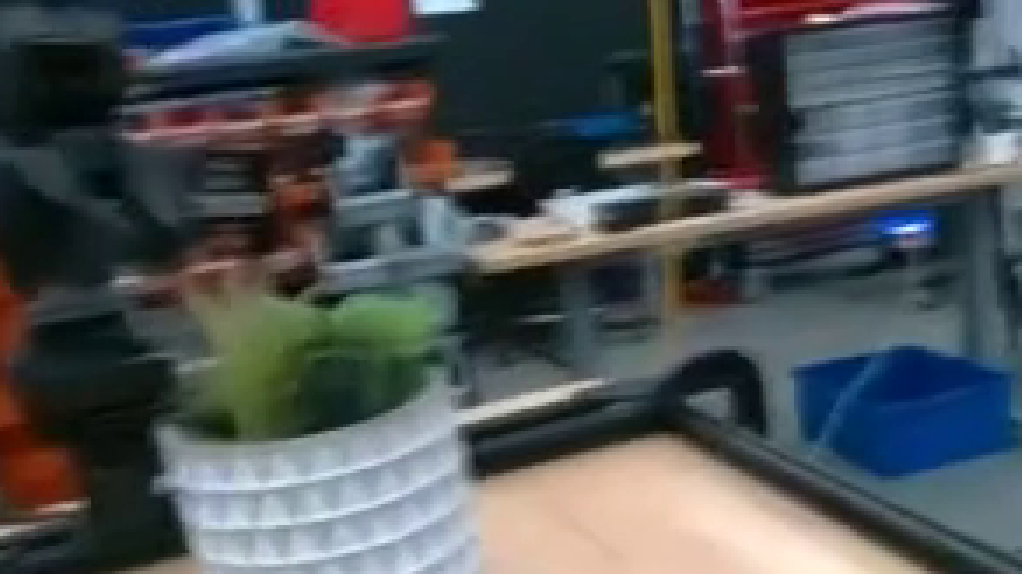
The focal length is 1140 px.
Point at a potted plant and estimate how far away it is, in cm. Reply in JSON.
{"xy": [313, 446], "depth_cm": 46.7}
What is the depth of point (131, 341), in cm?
67.7
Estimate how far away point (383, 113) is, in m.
2.15
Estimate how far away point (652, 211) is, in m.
2.54
